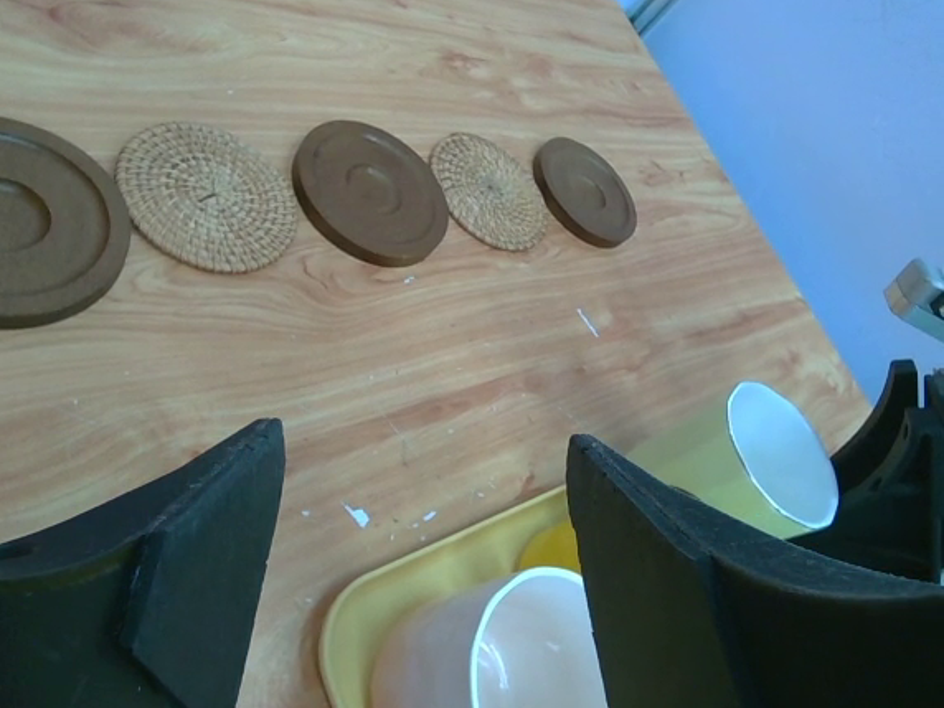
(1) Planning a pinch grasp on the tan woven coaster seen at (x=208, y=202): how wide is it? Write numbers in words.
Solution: Ninety-seven millimetres.
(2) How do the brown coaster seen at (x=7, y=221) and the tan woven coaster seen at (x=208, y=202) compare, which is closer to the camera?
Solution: The brown coaster.
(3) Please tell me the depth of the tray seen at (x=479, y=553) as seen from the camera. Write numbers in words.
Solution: Three hundred forty-nine millimetres.
